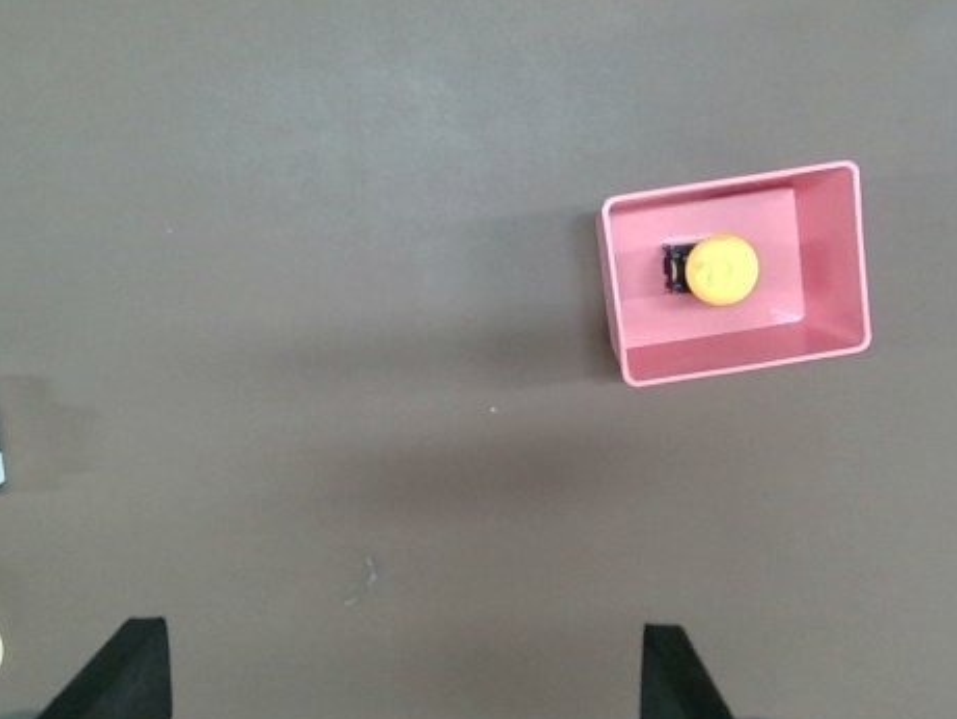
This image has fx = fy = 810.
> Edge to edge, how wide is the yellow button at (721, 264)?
Approximately 3.8 cm
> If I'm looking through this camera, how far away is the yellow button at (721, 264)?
Approximately 43.6 cm
